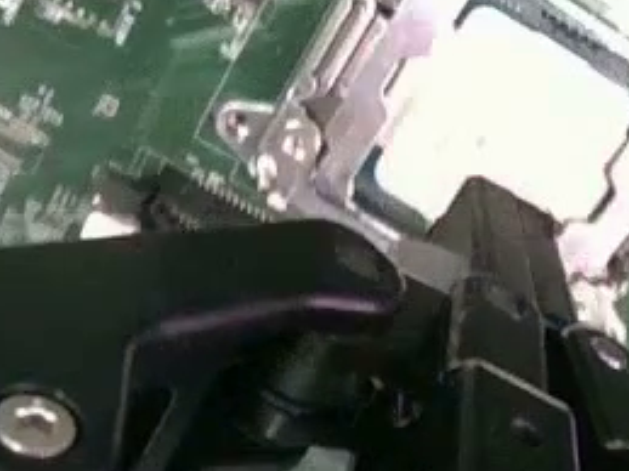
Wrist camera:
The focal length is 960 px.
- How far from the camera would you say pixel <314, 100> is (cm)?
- About 20.0 cm from the camera.
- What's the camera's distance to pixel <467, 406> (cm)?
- It's roughly 9.0 cm from the lens.
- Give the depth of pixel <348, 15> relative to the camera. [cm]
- 19.1 cm from the camera.
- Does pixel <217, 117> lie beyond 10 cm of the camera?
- Yes.
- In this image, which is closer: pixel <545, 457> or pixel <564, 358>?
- Pixel <545, 457> is closest.
